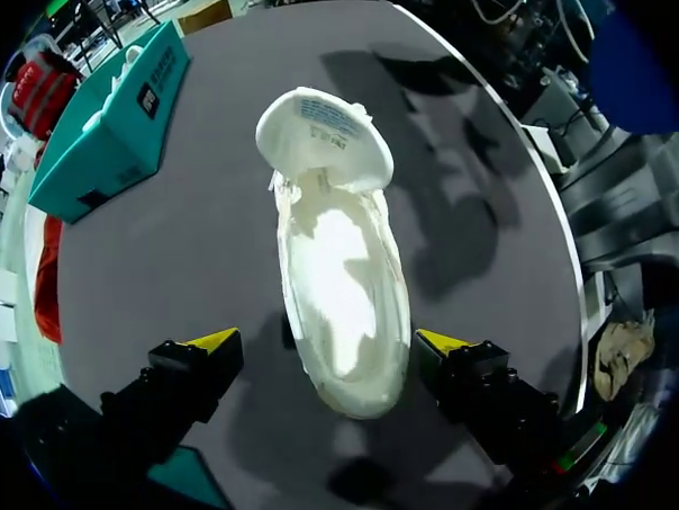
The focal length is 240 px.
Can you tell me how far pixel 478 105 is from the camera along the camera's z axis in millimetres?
312

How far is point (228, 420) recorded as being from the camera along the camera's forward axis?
202 millimetres

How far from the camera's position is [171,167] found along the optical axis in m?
0.27

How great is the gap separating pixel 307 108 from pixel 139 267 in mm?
304

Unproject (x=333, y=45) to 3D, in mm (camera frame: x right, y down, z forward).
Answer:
(-12, -417, 339)

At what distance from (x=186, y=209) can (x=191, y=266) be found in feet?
0.25

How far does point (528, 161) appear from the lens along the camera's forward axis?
0.29 meters

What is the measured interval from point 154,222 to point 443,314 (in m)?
0.38

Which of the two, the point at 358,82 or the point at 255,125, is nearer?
the point at 255,125

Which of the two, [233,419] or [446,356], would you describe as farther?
[233,419]

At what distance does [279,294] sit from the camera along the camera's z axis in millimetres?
236

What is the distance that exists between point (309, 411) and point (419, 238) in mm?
223

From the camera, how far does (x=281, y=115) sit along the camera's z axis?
0.09 metres

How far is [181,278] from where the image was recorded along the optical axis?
0.24 meters

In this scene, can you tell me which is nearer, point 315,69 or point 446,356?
point 446,356

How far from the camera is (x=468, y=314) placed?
23.5 cm

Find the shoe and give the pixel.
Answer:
[342,271]

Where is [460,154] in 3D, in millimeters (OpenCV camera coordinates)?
(170, -139, 281)
